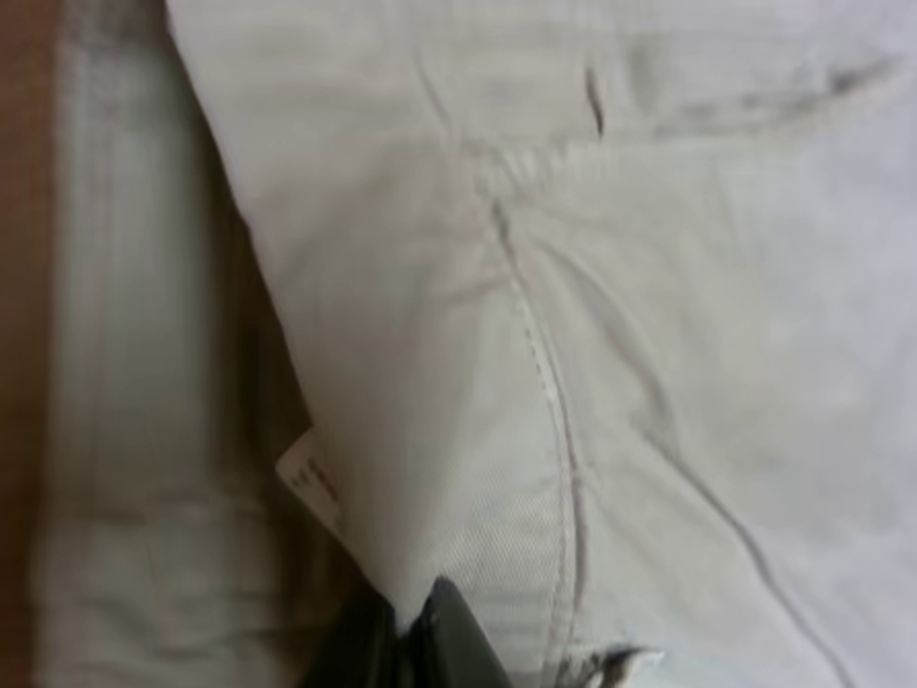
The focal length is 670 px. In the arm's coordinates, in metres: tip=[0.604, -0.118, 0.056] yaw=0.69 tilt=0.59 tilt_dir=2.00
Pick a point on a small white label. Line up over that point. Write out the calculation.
Small white label: pixel (299, 469)
Where the gripper would land: (367, 556)
Gap right in the image ≈ -0.014 m
Gap up in the image ≈ 0.017 m
Image right, in the arm's axes = (cos(yaw), sin(yaw)) = (cos(0.69), sin(0.69)) = (0.771, 0.637)
Image up, in the arm's axes = (-sin(yaw), cos(yaw)) = (-0.637, 0.771)
Move = gap right × image right + gap up × image up = -0.014 × (0.771, 0.637) + 0.017 × (-0.637, 0.771) = (-0.022, 0.004) m
Target = tip + move = (0.604, -0.118) + (-0.022, 0.004) = (0.582, -0.114) m
Length of the move = √((-0.022)² + 0.004²) = 0.022 m
Lined up to begin with (within 0.02 m)? 0.022 ≥ 0.02, so no
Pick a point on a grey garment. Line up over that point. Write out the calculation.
Grey garment: pixel (194, 571)
Where the gripper would land: (367, 556)
Gap right in the image ≈ -0.035 m
Gap up in the image ≈ -0.003 m
Image right, in the arm's axes = (cos(yaw), sin(yaw)) = (cos(0.69), sin(0.69)) = (0.771, 0.637)
Image up, in the arm's axes = (-sin(yaw), cos(yaw)) = (-0.637, 0.771)
Move = gap right × image right + gap up × image up = -0.035 × (0.771, 0.637) + (-0.003) × (-0.637, 0.771) = (-0.025, -0.025) m
Target = tip + move = (0.604, -0.118) + (-0.025, -0.025) = (0.579, -0.143) m
Length of the move = √((-0.025)² + (-0.025)²) = 0.035 m
Lined up to begin with (within 0.02 m)? 0.035 ≥ 0.02, so no
